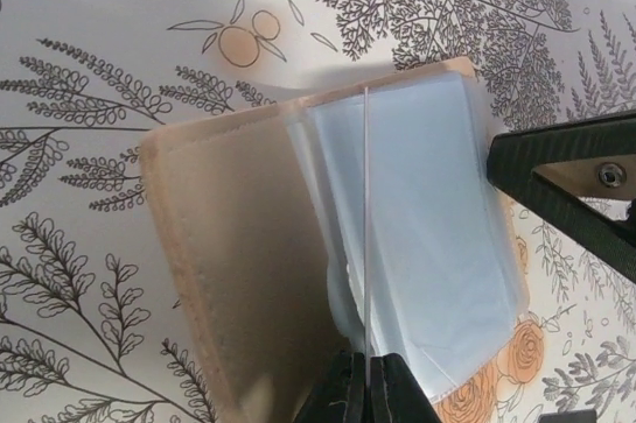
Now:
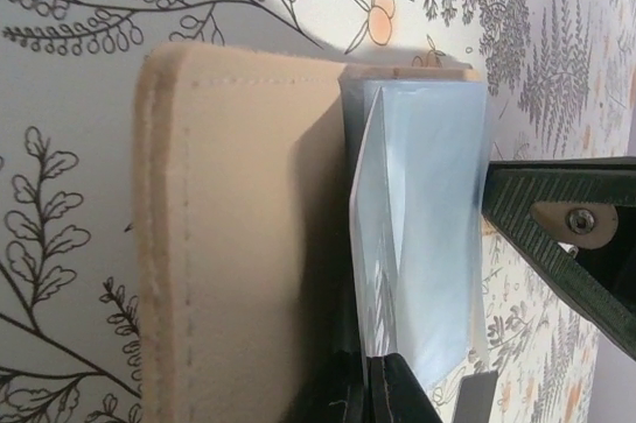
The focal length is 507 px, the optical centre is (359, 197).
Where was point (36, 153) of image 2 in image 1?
[113, 268]
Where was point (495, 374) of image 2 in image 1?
[592, 413]
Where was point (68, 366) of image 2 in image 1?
[145, 396]
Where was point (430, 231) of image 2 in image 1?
[449, 281]
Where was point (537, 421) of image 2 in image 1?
out of view
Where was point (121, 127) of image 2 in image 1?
[163, 244]
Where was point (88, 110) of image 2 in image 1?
[141, 238]
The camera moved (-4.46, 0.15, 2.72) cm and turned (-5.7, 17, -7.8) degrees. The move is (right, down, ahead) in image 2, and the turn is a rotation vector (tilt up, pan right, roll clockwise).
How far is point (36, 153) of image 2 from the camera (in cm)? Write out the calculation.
Same point in image 1: (113, 268)
Lens distortion: small
Corrected for the turn = (113, 268) rotated by (5.7, -17, 7.8) degrees = (-115, 174)
Disparity in x = -115 - 36 = -151 px
Pixels from centre = -115 - 359 = -474 px
Depth = (focal length * move right - pixels from centre * move ahead) / disparity = (507 * (-4.46) - (-474) * 2.72) / (-151) = (-2261.22 - (-1289.28)) / (-151) = -971.94 / (-151) = 6.4 cm
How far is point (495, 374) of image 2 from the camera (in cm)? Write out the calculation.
Same point in image 1: (592, 413)
Lens distortion: small
Corrected for the turn = (592, 413) rotated by (5.7, -17, 7.8) degrees = (399, 358)
Disparity in x = 399 - 495 = -96 px
Pixels from centre = 399 - 359 = 40 px
Depth = (focal length * move right - pixels from centre * move ahead) / disparity = (507 * (-4.46) - 40 * 2.72) / (-96) = (-2261.22 - 108.8) / (-96) = -2370.02 / (-96) = 24.7 cm
